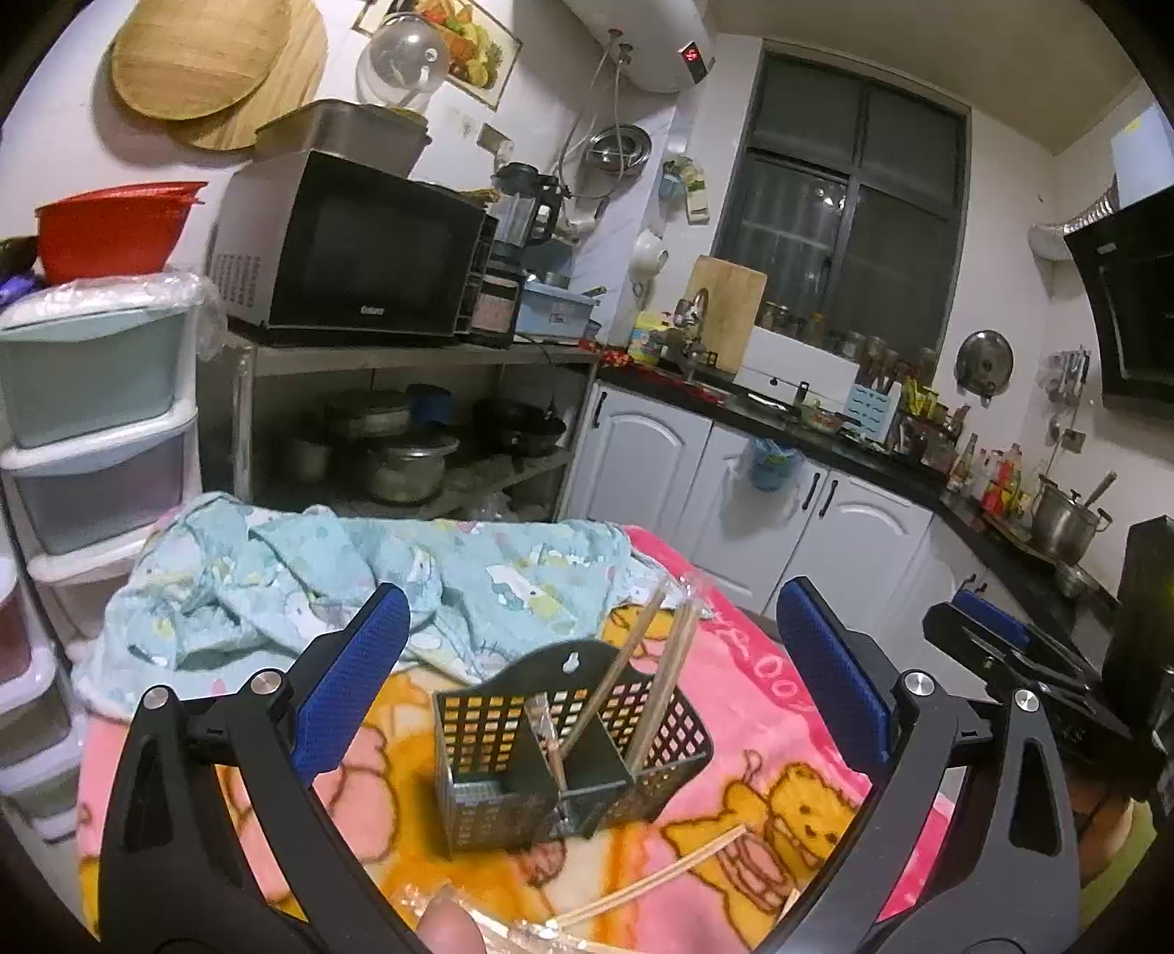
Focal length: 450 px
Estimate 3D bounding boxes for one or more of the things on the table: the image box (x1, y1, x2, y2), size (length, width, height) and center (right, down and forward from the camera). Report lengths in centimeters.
- dark gray plastic basket: [434, 641, 713, 853]; [18.4, 8.4, 14.6]; [-1.3, 19.6, 26.6] cm

